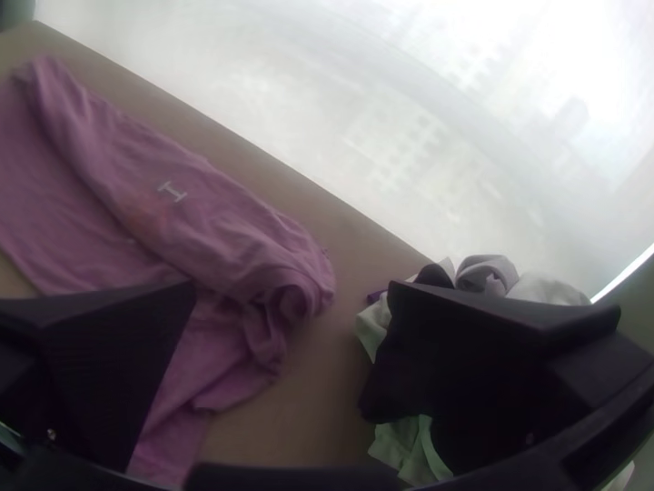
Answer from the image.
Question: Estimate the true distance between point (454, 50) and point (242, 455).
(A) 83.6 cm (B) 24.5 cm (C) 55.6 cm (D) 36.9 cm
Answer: C

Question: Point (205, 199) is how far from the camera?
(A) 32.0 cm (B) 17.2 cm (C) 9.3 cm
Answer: A

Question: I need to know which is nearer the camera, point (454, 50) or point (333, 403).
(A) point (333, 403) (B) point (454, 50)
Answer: A

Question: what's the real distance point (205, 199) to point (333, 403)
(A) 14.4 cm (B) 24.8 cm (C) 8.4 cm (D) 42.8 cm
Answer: B

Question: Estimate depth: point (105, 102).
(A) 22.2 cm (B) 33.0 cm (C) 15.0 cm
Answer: B

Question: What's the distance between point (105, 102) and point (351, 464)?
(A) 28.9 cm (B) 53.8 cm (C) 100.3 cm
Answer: B

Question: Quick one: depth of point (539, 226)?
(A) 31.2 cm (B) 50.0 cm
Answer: B

